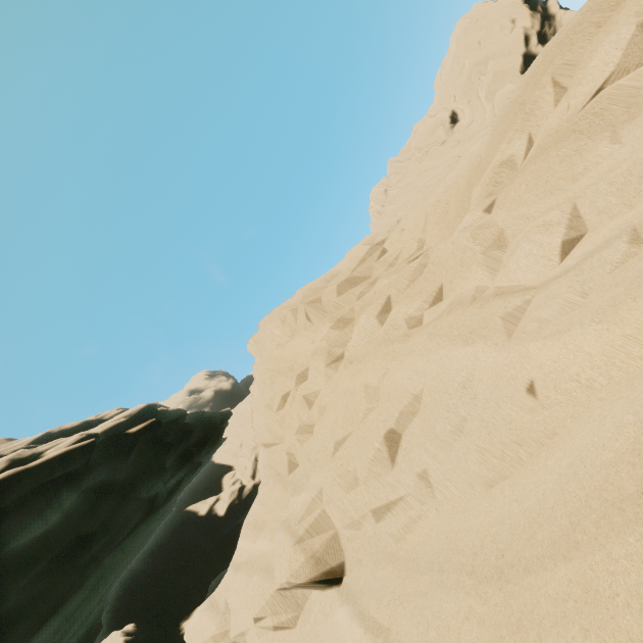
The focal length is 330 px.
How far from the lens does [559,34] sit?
2.76 m

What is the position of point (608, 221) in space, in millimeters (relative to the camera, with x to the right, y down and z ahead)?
(1903, -657, 2160)

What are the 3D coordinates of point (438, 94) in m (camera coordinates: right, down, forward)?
(16.91, -32.78, 47.35)

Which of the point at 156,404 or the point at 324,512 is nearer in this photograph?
the point at 324,512

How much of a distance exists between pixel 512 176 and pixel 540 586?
3.06 m

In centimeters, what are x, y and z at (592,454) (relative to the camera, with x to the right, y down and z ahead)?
(125, 62, 150)

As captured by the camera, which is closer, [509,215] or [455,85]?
[509,215]

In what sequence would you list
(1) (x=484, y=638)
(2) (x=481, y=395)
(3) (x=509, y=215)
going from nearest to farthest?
1. (1) (x=484, y=638)
2. (2) (x=481, y=395)
3. (3) (x=509, y=215)

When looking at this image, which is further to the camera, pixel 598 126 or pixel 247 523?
pixel 247 523

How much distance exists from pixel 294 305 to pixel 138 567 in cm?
5869

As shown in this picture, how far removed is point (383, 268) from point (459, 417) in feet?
8.66

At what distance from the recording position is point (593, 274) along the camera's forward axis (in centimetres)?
202

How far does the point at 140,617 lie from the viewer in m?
37.9

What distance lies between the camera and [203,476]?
63.2 m

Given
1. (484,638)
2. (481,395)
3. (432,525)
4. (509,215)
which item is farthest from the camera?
(509,215)

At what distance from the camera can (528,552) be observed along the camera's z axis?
5.39ft

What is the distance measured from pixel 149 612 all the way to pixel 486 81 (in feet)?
242

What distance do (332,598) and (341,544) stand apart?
0.49 metres

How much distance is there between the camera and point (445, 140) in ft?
149

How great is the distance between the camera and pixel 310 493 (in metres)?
3.29

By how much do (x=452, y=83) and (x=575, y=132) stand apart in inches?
2136

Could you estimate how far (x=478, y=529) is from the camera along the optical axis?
2.08 metres

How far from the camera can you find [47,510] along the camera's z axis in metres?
10.7
